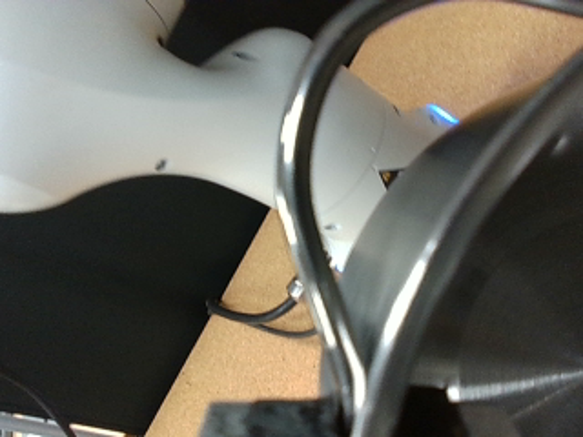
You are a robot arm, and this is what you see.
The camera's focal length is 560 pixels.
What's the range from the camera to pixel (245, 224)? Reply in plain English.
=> Roughly 70.6 cm from the viewpoint.
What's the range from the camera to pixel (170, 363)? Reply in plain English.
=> Roughly 70.9 cm from the viewpoint.
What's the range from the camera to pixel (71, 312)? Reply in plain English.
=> Roughly 63.7 cm from the viewpoint.
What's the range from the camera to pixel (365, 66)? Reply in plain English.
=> Roughly 68.2 cm from the viewpoint.
